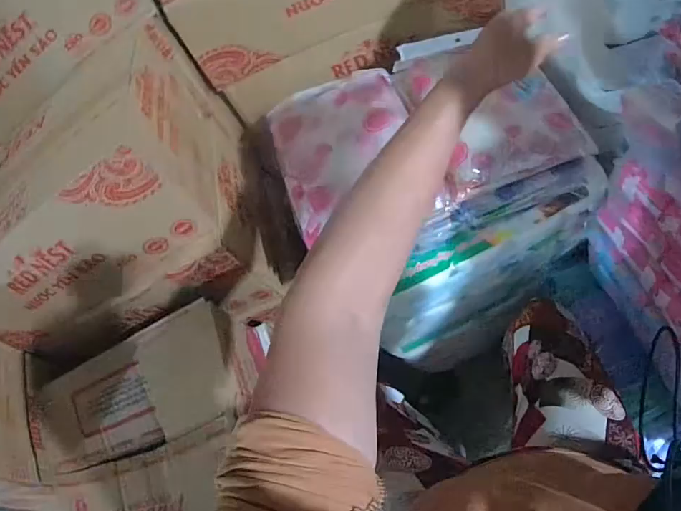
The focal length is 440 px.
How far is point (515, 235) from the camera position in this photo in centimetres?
63.4

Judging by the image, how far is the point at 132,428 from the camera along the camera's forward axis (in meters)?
0.63

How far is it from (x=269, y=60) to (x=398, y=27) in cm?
25.2

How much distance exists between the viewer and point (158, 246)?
0.62 metres

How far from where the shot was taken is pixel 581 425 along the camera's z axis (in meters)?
0.47

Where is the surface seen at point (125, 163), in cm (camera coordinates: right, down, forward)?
(-26.6, -10.0, 47.9)

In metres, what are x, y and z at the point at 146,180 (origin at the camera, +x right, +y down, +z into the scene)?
(-0.246, -0.083, 0.506)

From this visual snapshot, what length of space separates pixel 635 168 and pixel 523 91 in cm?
21.8

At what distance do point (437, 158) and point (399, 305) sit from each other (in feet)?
1.38

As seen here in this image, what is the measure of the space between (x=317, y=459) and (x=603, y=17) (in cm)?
57.5

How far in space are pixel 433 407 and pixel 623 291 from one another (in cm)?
56.6

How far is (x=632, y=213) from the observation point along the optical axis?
1.553 ft

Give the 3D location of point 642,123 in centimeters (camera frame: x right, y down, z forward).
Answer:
(33.3, -14.5, 39.2)

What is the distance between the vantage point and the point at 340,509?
0.608ft

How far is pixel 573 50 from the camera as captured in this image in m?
0.52

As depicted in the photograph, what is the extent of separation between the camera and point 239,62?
2.402 feet

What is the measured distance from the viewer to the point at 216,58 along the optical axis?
0.70m
